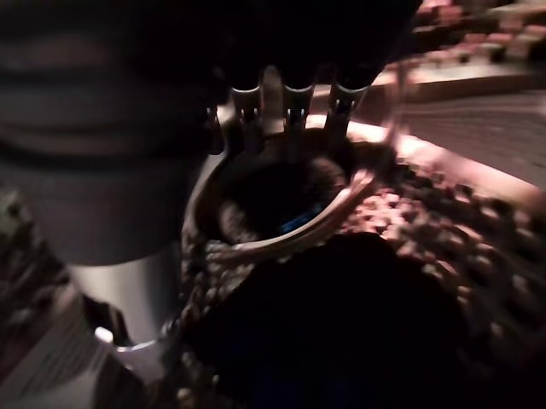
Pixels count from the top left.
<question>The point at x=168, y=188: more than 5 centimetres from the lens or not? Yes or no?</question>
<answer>yes</answer>
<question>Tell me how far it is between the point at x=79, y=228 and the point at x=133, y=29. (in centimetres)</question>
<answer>4.3 centimetres</answer>
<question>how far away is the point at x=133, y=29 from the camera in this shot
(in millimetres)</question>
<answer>43 millimetres</answer>
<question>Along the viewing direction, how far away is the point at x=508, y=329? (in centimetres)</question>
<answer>12.4 centimetres</answer>
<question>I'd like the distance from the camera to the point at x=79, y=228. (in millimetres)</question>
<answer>61 millimetres</answer>
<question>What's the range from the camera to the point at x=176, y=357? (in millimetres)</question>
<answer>92 millimetres</answer>
